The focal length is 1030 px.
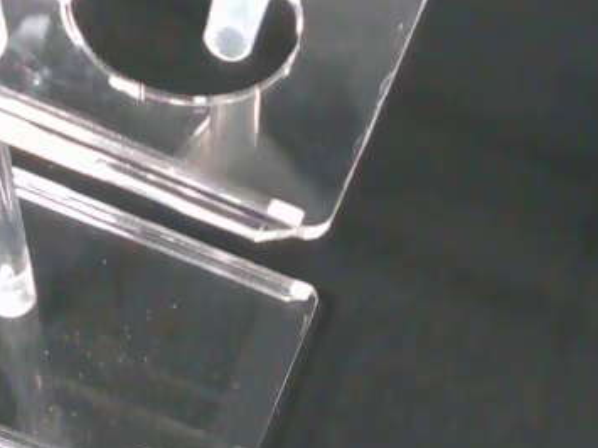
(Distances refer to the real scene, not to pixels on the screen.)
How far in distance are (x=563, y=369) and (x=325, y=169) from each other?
228 mm

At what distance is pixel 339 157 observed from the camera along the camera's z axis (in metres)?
0.200

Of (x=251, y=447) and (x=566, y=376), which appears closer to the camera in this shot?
(x=251, y=447)

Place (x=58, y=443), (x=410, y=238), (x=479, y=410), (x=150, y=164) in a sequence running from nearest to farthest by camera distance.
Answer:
1. (x=150, y=164)
2. (x=58, y=443)
3. (x=479, y=410)
4. (x=410, y=238)

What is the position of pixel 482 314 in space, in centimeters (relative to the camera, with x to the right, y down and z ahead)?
(7.2, 3.5, 40.0)

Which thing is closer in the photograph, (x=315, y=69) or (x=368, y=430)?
(x=315, y=69)

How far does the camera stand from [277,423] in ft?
1.200

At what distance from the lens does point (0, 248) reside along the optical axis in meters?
0.329

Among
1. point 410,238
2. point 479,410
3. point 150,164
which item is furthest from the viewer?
point 410,238

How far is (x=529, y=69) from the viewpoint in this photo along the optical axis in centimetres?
46.6

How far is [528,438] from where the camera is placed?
37.6cm

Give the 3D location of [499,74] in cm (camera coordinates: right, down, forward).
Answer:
(9.0, -6.7, 46.2)

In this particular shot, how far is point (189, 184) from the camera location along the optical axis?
0.194 meters

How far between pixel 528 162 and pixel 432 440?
13.6 cm

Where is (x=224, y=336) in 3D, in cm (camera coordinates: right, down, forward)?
(-2.7, 4.1, 37.8)

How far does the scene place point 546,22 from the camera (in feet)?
1.580

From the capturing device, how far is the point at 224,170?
0.195 m

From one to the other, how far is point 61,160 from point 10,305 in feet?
0.575

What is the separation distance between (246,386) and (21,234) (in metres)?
0.096

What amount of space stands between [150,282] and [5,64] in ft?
0.627

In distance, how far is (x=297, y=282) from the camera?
39.3 centimetres

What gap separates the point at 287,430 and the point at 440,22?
0.683 feet

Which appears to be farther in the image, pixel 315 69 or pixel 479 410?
pixel 479 410
